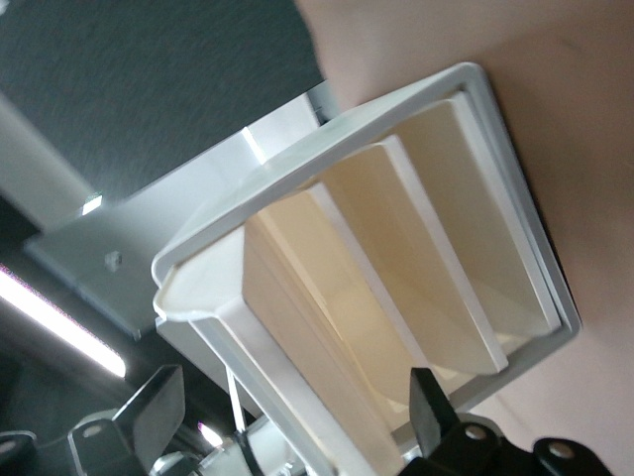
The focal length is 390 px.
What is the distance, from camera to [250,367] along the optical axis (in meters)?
0.30

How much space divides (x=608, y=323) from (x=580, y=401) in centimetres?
20.0

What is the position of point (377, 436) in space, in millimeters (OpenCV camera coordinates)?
(45, 150, 295)

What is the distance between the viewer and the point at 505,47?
26.1 centimetres

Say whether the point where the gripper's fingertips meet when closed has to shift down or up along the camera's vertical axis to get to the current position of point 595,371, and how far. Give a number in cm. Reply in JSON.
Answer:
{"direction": "down", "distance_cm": 7.1}

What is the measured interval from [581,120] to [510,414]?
778 mm

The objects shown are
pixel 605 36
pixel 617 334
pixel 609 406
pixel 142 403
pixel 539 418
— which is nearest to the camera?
pixel 142 403

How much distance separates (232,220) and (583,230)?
265mm

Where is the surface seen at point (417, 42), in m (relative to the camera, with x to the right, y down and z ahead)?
(0.091, -0.187, 0.356)

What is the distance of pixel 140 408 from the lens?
0.12 metres

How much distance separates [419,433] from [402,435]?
0.859 ft

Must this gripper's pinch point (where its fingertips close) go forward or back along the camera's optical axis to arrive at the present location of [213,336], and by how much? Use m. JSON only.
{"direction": "forward", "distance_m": 0.123}

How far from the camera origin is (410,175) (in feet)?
1.00

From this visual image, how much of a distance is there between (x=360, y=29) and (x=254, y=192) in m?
0.29

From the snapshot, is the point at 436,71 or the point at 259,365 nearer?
the point at 259,365

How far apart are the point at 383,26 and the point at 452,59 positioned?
11.3cm

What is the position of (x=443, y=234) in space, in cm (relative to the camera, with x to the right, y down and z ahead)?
(10.4, -0.7, 32.3)

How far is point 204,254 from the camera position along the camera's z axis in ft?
0.93

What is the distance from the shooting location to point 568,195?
0.28m

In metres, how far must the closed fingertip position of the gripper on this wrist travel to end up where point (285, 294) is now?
0.12

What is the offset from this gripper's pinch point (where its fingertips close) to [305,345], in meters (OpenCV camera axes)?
(0.001, 0.006, 0.089)

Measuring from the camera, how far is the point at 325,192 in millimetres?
296

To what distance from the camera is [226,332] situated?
0.944 feet

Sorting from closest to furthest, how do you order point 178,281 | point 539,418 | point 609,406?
point 178,281, point 609,406, point 539,418

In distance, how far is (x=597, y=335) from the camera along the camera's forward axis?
352 mm

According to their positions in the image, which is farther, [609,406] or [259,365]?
[609,406]
